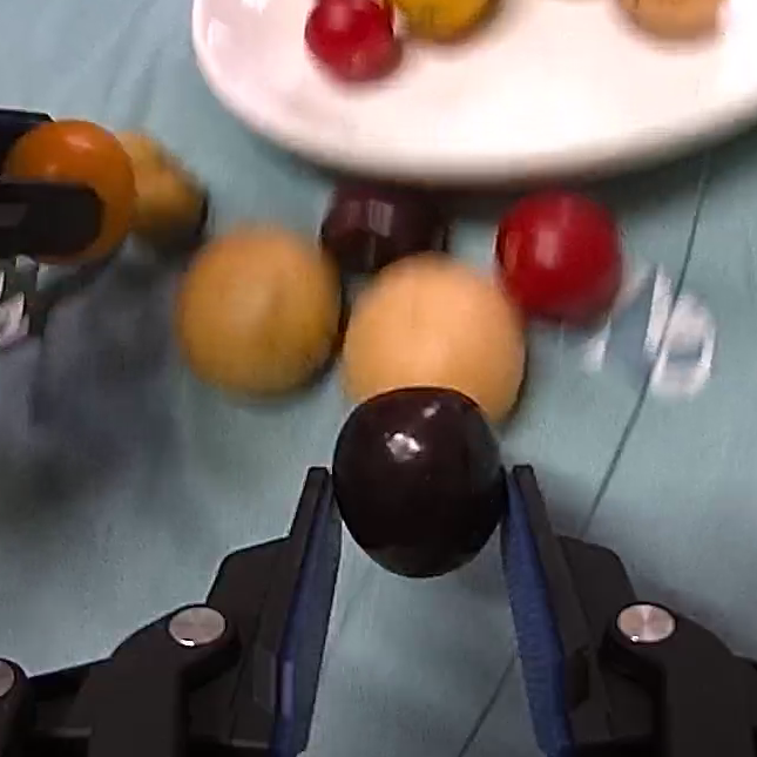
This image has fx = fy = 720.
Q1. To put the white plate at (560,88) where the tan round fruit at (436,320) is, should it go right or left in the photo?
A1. Left

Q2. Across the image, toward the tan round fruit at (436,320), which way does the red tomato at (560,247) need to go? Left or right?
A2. Left

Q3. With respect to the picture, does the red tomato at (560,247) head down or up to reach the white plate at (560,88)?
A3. Up

